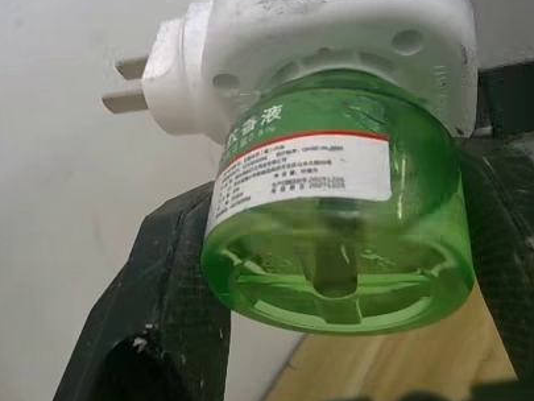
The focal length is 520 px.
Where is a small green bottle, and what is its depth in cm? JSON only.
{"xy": [338, 232], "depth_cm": 6.6}
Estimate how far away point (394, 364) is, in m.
0.35
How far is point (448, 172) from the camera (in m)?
0.08
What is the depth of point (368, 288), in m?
0.08
